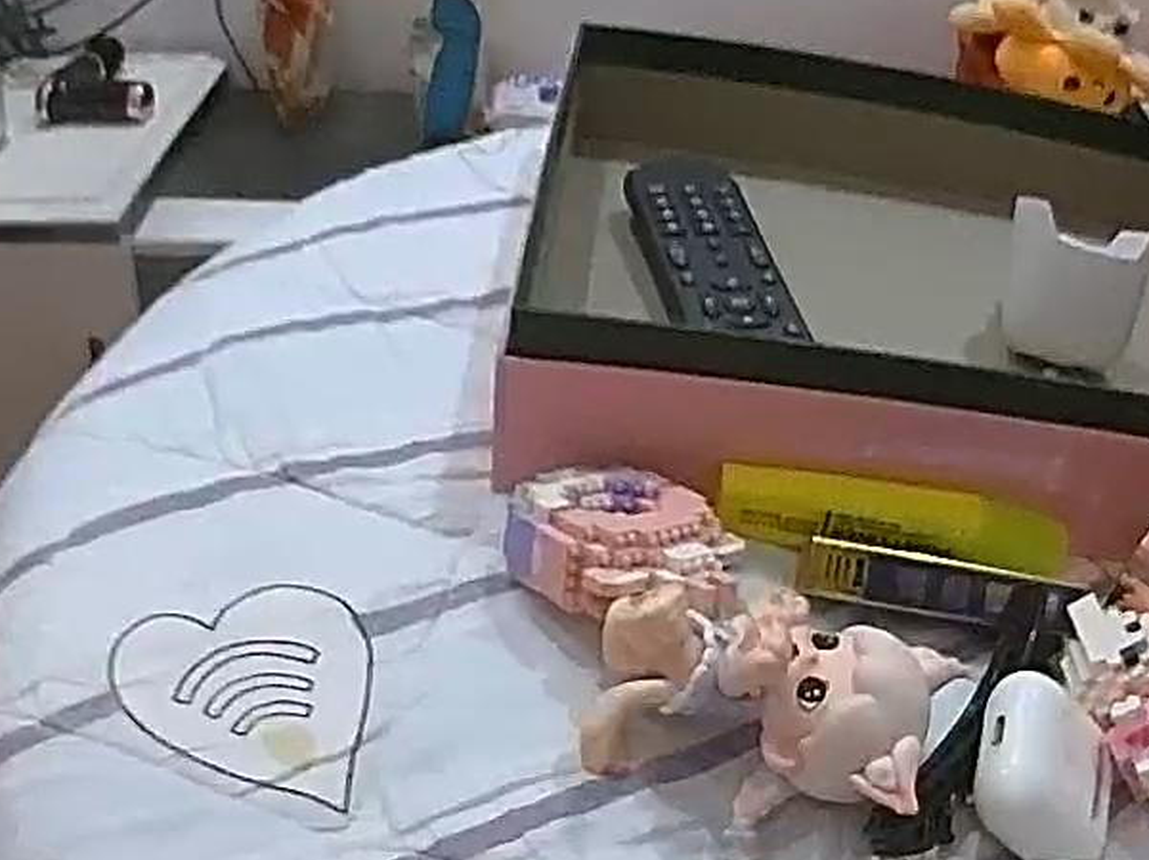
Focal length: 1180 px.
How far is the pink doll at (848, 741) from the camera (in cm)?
26.1
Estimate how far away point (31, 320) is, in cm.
105.1
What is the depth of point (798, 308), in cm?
39.1
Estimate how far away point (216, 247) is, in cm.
102.3
